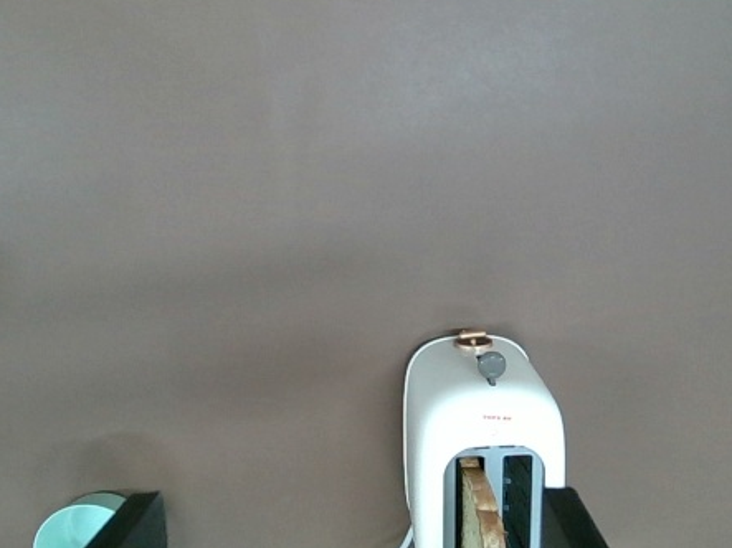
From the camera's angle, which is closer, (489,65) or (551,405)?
(551,405)

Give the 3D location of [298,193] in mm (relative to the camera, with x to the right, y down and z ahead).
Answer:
(-69, -83, 666)

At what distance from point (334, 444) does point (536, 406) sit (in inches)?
10.45

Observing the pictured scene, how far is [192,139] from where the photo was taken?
656 millimetres

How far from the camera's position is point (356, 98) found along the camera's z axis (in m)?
0.645

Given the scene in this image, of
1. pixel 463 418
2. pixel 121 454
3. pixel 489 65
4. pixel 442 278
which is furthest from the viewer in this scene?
pixel 121 454

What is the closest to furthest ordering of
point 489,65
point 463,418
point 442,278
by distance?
point 463,418
point 489,65
point 442,278

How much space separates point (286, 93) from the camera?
2.117 ft

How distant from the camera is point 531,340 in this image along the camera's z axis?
693 millimetres

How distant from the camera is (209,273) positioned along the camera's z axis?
0.685 meters

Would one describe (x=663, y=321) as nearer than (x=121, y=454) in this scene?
Yes

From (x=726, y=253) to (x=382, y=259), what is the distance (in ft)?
1.217

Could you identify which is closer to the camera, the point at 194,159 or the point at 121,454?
the point at 194,159

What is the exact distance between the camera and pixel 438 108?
64.5cm

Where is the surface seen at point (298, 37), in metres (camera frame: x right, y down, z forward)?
(-0.067, -0.235, 0.634)

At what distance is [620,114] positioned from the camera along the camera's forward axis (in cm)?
64.2

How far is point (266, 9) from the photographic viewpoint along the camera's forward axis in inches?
24.77

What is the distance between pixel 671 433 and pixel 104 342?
0.639 meters

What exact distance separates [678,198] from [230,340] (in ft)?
1.644

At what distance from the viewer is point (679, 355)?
2.272 ft

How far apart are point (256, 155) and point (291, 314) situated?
0.171m

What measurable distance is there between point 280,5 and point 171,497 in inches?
21.60

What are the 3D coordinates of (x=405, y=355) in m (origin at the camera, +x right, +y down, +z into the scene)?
(0.044, 0.089, 0.700)
